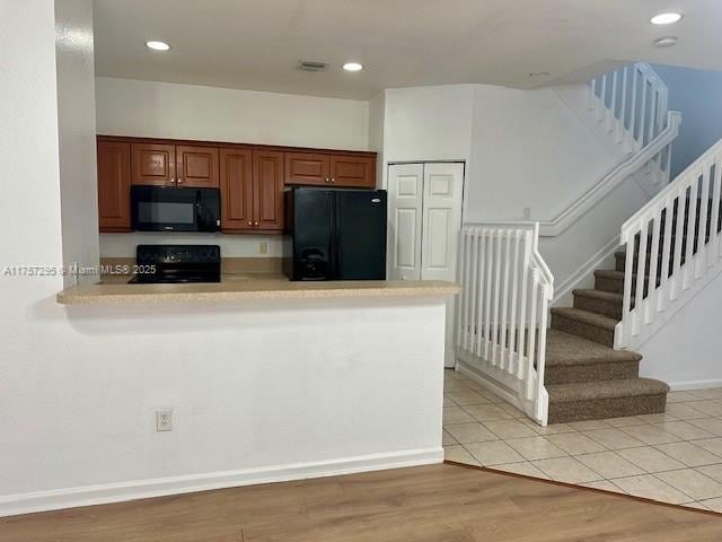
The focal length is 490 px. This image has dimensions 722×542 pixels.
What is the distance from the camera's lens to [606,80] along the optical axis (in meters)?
4.70

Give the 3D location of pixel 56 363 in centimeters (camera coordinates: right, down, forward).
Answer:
(-132, 40, 213)

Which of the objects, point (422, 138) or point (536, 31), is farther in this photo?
point (422, 138)

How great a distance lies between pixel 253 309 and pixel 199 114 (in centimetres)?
266

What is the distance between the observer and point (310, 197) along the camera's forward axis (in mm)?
3924

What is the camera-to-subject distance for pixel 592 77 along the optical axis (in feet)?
13.9

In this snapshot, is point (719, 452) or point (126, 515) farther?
point (719, 452)

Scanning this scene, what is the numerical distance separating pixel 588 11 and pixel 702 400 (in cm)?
295

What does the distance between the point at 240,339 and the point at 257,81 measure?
263cm

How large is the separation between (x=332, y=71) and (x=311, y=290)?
2238 mm

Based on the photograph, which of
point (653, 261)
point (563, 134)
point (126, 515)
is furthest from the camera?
point (563, 134)

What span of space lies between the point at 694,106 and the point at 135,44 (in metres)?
5.51

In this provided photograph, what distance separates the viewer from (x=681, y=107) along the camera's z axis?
17.3ft

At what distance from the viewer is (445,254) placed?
4.38 meters

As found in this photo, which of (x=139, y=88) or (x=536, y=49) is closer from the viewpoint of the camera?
(x=536, y=49)

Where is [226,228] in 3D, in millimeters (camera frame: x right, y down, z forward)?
(-1147, -360, 4164)

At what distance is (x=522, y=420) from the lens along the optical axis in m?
3.28

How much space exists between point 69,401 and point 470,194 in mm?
3355

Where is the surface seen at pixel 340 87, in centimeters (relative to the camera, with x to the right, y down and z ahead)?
(-18, -159, 424)

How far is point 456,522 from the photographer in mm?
2160

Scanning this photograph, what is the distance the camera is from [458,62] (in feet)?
11.8

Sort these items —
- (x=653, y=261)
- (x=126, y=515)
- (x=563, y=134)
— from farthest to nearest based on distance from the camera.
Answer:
(x=563, y=134), (x=653, y=261), (x=126, y=515)

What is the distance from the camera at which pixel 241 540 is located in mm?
2002
